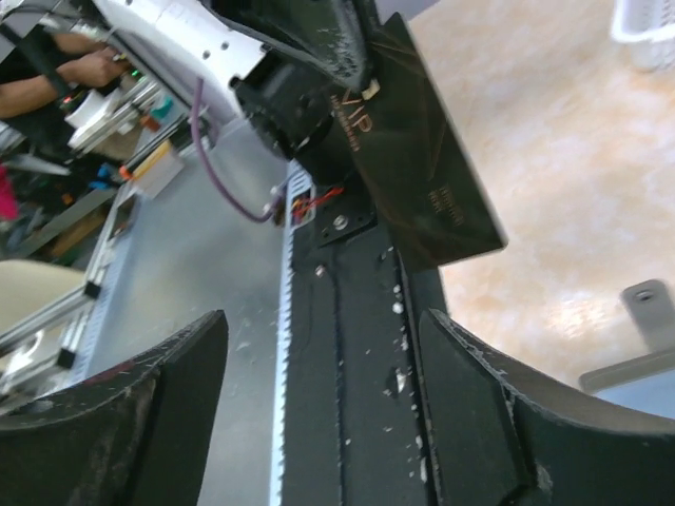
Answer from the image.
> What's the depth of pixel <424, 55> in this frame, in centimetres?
about 55.6cm
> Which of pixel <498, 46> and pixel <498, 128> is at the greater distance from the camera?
pixel <498, 46>
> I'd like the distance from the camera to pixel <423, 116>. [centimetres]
about 16.1cm
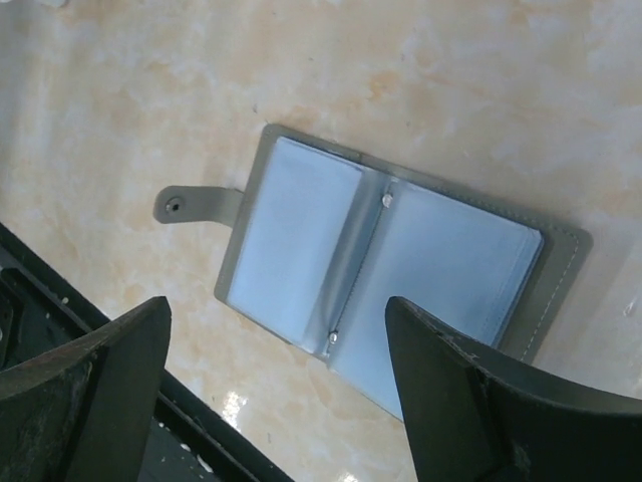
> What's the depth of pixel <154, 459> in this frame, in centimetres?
about 28.8cm
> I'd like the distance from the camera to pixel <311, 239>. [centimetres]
about 21.2cm
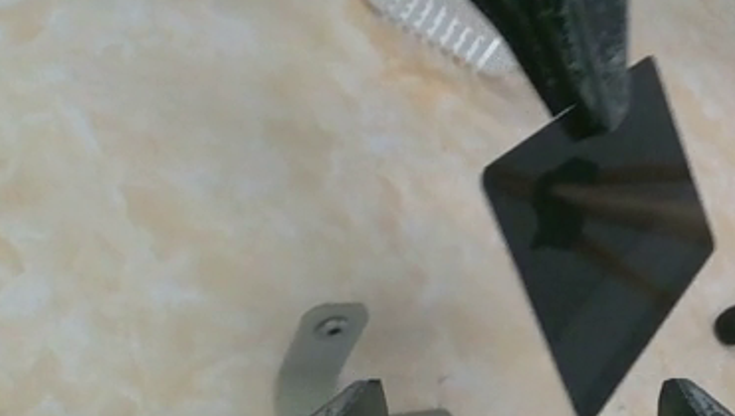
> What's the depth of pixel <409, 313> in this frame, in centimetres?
about 33.4cm
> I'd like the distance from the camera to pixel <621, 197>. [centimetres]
about 17.9cm
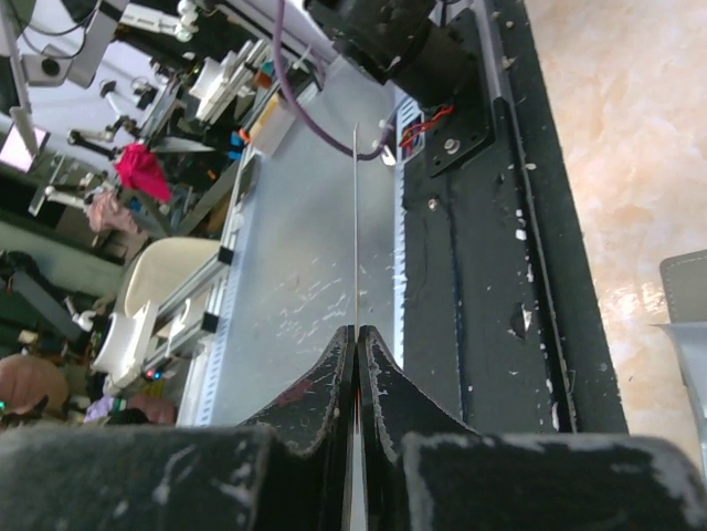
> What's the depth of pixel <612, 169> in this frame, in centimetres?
about 28.7cm
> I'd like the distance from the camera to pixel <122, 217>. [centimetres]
about 313.3cm
